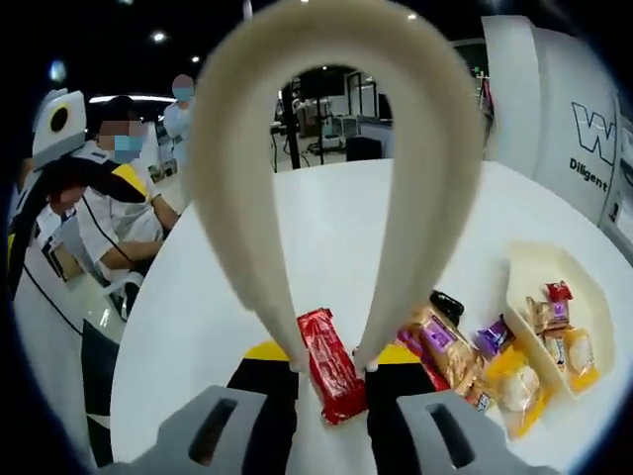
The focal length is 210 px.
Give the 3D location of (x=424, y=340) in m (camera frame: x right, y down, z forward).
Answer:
(0.069, 0.067, 0.127)

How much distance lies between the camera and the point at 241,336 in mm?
154

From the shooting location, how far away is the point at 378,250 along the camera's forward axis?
0.233 meters

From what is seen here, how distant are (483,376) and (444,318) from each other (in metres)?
0.059

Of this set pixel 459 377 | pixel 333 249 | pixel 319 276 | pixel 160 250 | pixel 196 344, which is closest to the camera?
pixel 459 377

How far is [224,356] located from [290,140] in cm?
81.6

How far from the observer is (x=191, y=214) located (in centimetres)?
37.7

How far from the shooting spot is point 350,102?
4138mm

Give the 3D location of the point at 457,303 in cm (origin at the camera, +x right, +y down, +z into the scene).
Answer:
(11.1, 4.8, 14.9)

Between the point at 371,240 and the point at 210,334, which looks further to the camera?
the point at 371,240

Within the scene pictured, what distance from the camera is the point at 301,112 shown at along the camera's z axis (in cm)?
353.5

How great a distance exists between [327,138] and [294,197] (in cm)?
397.6

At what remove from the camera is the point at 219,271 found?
223mm

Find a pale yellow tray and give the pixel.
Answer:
[535,272]

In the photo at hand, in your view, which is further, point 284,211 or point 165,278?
point 284,211

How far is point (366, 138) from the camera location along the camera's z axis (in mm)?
2286

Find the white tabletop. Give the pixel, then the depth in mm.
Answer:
[326,233], 270 mm

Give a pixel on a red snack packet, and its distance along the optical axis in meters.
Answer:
(329, 362), 0.122 meters

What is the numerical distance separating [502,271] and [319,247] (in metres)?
0.228

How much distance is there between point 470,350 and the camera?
111 millimetres
